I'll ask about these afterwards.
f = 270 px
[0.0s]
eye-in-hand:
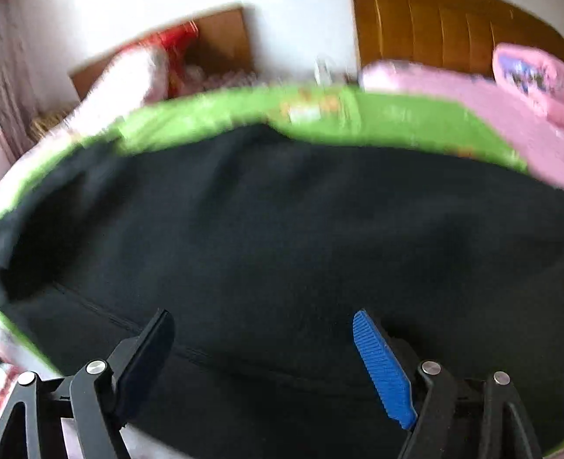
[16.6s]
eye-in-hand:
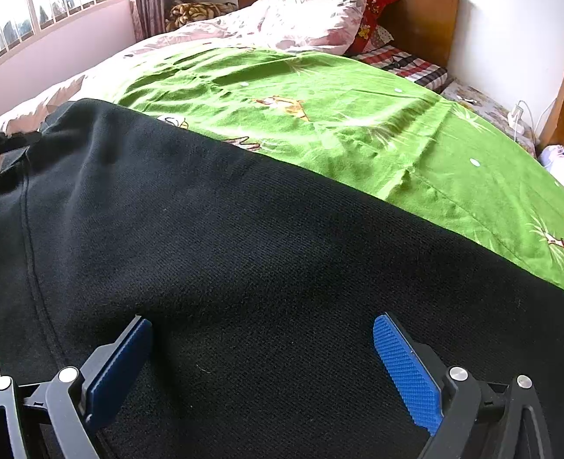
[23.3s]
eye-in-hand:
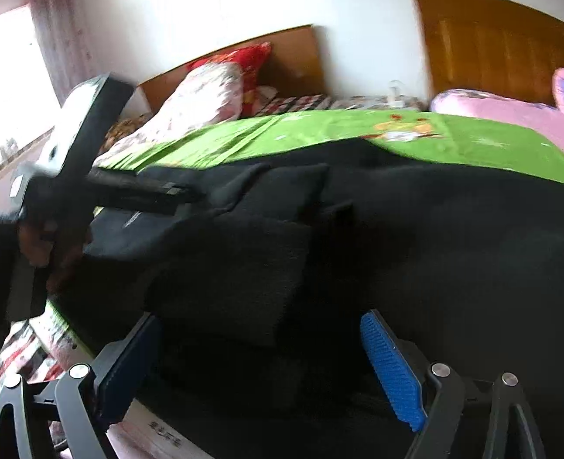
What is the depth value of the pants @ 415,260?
15.4 cm
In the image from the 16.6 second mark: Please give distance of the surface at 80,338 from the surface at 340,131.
23.9 cm
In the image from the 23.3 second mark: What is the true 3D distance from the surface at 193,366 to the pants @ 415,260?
14.3 cm
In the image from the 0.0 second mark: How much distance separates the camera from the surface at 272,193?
20.8 cm
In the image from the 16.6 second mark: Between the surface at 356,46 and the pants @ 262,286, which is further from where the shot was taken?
the surface at 356,46
